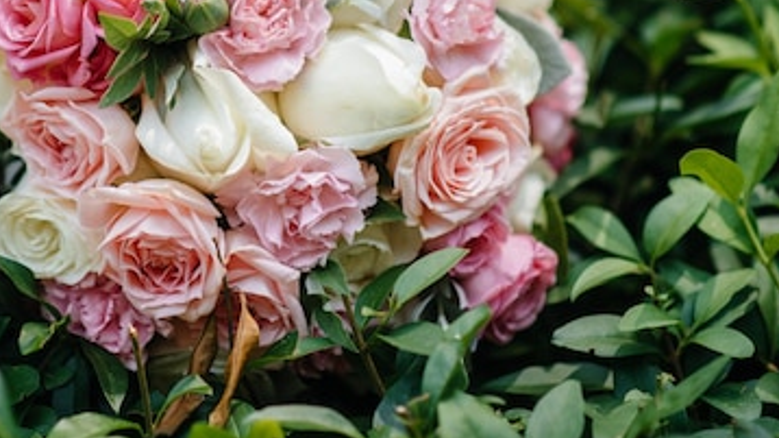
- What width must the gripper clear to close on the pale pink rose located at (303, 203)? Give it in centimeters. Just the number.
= 5.0
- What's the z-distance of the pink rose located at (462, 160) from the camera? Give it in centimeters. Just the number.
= 63.2
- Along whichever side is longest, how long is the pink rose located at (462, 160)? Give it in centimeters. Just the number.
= 5.6
